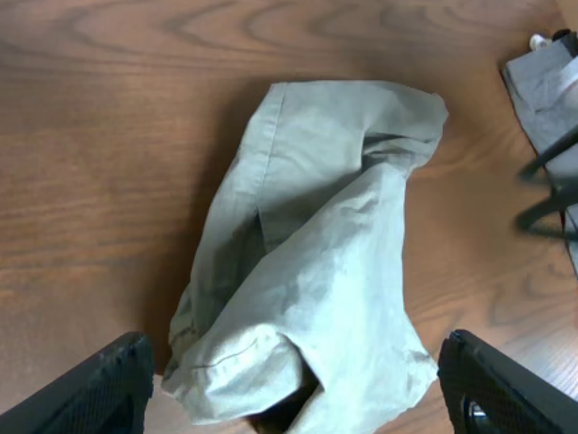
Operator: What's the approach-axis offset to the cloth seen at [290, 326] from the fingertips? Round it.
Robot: About 16 centimeters
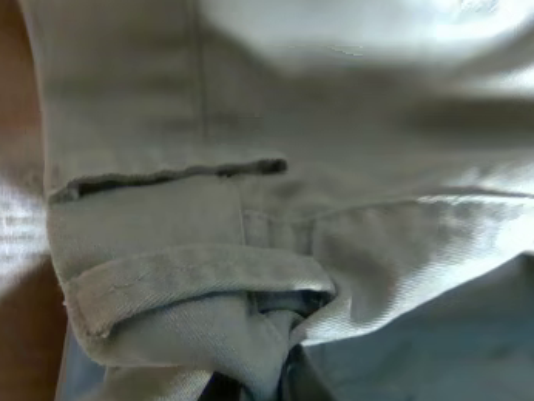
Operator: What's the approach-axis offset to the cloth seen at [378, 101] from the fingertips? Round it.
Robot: About 6 centimeters
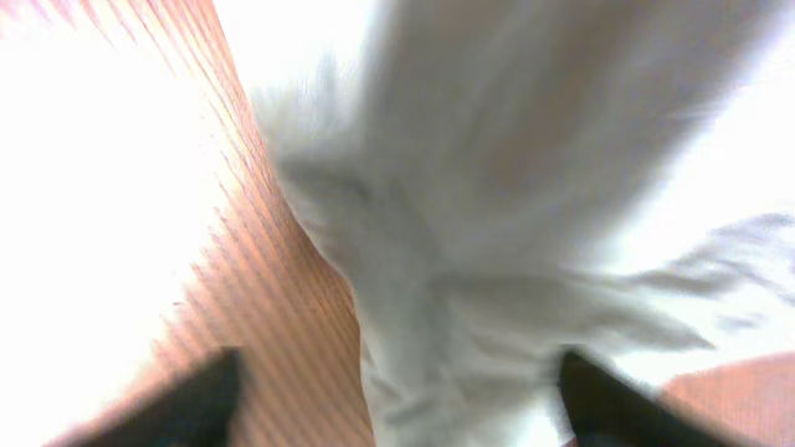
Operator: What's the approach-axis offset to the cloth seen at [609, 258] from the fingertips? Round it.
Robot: About 8 centimeters
